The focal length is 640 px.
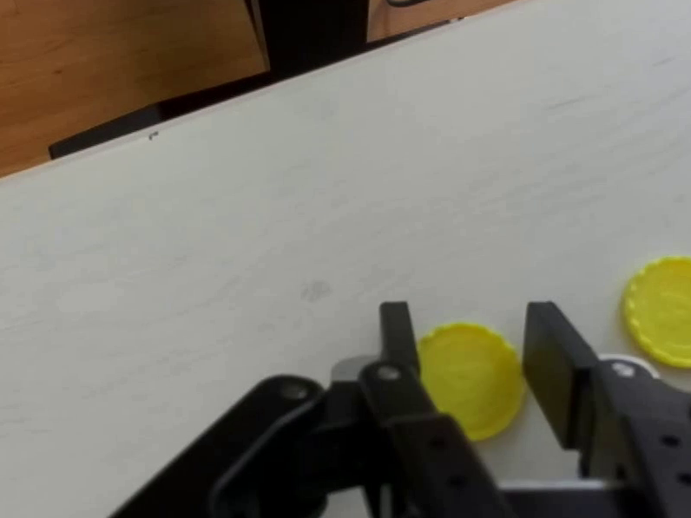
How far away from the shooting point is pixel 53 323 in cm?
18.4

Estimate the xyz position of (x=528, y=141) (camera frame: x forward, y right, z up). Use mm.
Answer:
(198, 57, 36)

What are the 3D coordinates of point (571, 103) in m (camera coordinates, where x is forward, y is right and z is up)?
(0.201, 0.072, 0.049)

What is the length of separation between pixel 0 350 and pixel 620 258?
0.593ft

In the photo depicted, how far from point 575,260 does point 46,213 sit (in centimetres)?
15.8

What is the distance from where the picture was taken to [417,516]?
0.276 feet

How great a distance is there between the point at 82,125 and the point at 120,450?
2.811ft

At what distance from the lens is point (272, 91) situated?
20.3cm

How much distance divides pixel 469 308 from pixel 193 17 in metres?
0.916

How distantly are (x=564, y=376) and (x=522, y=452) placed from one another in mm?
45

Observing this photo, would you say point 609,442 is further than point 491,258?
No

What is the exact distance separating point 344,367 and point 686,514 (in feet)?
0.353

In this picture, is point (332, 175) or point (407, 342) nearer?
point (407, 342)

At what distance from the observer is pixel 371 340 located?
182 millimetres

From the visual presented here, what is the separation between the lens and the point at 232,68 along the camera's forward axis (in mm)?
951

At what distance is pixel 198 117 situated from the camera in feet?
0.658

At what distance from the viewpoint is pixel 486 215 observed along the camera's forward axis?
191 millimetres

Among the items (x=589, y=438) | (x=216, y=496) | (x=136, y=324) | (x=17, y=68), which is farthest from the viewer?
(x=17, y=68)

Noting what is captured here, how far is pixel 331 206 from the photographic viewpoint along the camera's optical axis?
0.631 feet

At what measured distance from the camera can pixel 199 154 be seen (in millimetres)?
197

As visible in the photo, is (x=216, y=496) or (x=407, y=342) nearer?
(x=216, y=496)

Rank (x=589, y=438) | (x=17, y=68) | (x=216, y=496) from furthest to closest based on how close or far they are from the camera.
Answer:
1. (x=17, y=68)
2. (x=589, y=438)
3. (x=216, y=496)

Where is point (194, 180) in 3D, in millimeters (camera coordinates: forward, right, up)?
(195, -46, 24)
